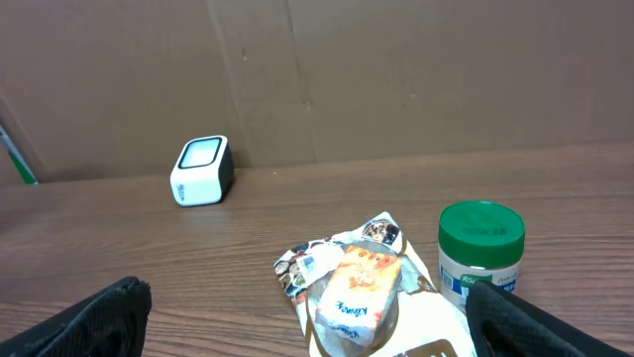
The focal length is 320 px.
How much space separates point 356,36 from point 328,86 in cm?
9.6

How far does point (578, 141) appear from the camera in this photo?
1.733 feet

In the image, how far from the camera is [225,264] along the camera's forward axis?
41.0cm

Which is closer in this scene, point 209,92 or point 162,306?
point 162,306

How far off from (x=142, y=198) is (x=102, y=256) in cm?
18.2

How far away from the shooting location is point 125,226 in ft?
1.80

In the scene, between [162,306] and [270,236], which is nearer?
[162,306]

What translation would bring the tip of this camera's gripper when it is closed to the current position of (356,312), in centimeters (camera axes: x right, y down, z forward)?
(3.2, 6.8, 14.8)

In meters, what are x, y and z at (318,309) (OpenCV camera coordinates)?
(0.004, 0.107, 0.258)

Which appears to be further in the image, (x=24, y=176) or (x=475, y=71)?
(x=24, y=176)

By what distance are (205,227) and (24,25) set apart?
616 mm

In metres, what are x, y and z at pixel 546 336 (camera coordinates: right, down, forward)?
(0.046, 0.032, 0.064)

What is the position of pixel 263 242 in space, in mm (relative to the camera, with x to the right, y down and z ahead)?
(-70, 89, 438)

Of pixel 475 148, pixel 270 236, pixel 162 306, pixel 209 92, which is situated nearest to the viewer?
pixel 162 306

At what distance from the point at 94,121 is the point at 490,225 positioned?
2.737 feet

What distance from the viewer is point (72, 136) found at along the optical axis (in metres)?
0.78

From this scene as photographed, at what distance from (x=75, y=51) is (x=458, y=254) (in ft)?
2.67

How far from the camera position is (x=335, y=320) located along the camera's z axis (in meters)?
0.25

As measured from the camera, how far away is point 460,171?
1.697ft

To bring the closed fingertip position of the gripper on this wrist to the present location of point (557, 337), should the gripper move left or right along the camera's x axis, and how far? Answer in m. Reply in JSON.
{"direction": "right", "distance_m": 0.047}

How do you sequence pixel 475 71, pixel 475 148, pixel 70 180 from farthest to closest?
pixel 70 180 > pixel 475 148 > pixel 475 71

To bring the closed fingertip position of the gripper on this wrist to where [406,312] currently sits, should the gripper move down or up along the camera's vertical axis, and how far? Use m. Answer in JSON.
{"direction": "down", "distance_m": 0.075}

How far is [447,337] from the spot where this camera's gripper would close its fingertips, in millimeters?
200

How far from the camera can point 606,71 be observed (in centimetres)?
47.7

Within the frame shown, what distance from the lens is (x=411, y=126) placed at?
0.58 metres

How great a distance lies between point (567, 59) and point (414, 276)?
0.43 m

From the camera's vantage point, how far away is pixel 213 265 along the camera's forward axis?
1.352 feet
